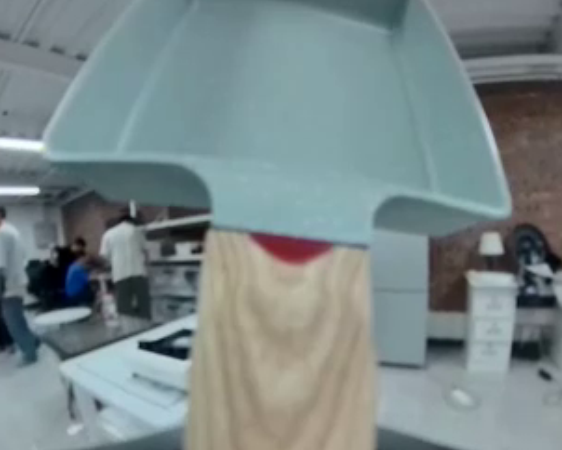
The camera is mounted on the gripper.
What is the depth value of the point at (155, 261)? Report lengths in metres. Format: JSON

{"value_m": 3.33}

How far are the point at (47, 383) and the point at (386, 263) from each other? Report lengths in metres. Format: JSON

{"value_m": 3.23}

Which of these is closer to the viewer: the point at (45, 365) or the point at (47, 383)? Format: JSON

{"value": "point at (47, 383)"}

